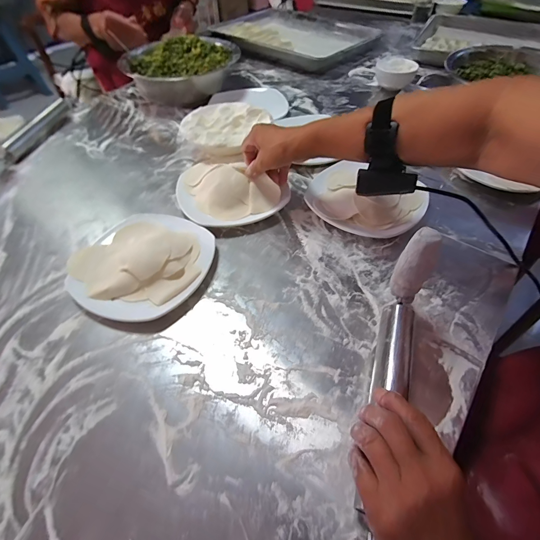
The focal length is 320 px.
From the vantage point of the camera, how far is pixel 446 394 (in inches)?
13.24

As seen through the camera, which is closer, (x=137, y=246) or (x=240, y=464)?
(x=240, y=464)

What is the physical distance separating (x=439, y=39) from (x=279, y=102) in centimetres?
55.7

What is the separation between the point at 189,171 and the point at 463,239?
1.515 feet

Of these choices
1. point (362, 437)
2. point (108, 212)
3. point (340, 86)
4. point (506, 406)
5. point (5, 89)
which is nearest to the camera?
point (362, 437)

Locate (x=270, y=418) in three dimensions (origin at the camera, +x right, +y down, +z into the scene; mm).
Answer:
(1, 150, 323)

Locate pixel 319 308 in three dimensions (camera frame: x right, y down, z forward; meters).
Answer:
(0.063, 0.049, 0.407)

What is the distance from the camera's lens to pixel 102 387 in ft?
1.155

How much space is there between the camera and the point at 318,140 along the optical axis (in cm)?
41.8

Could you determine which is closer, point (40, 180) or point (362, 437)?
point (362, 437)

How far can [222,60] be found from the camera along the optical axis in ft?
2.587

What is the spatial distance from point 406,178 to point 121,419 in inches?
16.57

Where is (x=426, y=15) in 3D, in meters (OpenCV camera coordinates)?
(0.531, -0.866, 1.085)

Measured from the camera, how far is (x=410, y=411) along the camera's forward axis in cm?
27.1

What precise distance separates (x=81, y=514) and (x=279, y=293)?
0.294 meters

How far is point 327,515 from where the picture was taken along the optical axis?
0.915 ft

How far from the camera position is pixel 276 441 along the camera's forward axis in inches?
12.32

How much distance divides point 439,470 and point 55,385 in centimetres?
38.3

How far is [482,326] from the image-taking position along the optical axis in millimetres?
385

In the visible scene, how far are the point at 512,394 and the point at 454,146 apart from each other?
0.303 meters

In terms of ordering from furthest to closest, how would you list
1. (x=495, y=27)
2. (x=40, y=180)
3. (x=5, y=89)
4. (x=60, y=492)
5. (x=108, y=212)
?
(x=5, y=89), (x=495, y=27), (x=40, y=180), (x=108, y=212), (x=60, y=492)

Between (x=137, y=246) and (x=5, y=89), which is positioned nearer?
(x=137, y=246)

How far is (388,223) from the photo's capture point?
48.1 cm
